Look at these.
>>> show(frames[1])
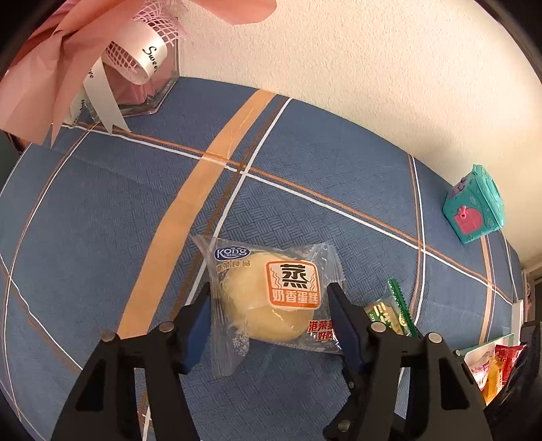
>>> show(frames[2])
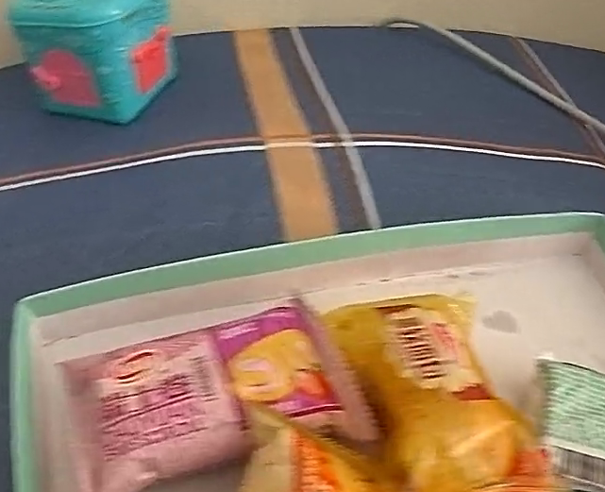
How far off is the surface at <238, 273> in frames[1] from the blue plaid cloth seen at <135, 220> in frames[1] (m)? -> Around 0.110 m, point to point.
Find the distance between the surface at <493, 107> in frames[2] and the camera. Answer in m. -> Close to 0.390 m.
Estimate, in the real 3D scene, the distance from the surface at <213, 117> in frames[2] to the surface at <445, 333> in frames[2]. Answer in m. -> My estimate is 0.213 m.
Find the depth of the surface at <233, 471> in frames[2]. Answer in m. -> Close to 0.192 m.
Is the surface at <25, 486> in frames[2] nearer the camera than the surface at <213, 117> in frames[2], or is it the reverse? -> It looks like the surface at <25, 486> in frames[2] is nearer.
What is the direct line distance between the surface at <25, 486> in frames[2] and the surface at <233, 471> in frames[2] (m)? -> Roughly 0.074 m.
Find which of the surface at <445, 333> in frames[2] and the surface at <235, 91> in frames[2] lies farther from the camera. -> I think the surface at <235, 91> in frames[2].
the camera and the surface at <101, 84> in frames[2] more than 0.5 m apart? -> No.
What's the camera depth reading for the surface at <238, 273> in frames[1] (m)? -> Its depth is about 0.107 m.
